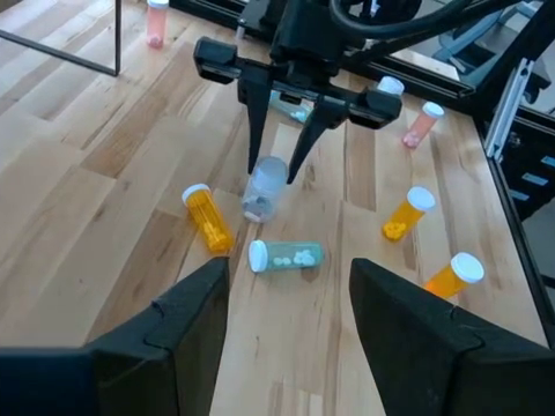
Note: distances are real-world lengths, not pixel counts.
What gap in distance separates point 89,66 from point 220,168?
21.6 cm

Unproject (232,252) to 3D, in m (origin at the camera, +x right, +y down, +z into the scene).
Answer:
(-0.041, 0.040, 0.340)

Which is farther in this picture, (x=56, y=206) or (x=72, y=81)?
(x=72, y=81)

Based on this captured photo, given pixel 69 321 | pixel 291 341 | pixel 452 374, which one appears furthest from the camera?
pixel 291 341

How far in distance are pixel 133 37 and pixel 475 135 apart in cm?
54.7

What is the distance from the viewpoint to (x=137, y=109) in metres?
0.424

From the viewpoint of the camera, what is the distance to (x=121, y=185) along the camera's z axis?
1.151 ft

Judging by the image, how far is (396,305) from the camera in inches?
3.13

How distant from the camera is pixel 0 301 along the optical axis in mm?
259

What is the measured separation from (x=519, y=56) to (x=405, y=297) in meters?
0.652

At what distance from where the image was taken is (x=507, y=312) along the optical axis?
38.9 centimetres

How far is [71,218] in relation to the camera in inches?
12.35

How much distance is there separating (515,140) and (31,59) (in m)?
0.751

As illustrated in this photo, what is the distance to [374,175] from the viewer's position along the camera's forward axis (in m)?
0.472

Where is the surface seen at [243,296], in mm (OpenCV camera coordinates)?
(-29, 75, 316)

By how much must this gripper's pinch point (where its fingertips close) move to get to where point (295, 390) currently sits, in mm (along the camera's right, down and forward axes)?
(8, 118, 172)

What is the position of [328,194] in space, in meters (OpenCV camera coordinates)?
(0.057, -0.015, 0.426)

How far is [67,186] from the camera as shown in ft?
1.090

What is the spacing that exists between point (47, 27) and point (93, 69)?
0.105m

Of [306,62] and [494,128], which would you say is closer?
[306,62]

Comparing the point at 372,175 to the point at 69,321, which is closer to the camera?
the point at 69,321

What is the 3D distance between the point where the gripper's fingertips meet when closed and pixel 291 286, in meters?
0.232

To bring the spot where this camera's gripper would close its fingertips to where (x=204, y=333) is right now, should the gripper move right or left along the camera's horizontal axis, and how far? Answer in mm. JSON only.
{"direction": "left", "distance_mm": 20}

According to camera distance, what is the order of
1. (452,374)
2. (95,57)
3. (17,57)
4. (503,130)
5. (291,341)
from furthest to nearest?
(503,130), (95,57), (17,57), (291,341), (452,374)

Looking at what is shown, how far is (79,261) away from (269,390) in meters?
0.180

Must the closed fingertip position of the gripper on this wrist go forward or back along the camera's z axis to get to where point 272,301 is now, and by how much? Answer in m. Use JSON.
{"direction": "forward", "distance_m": 0.212}

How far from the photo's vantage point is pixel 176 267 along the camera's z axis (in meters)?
0.315
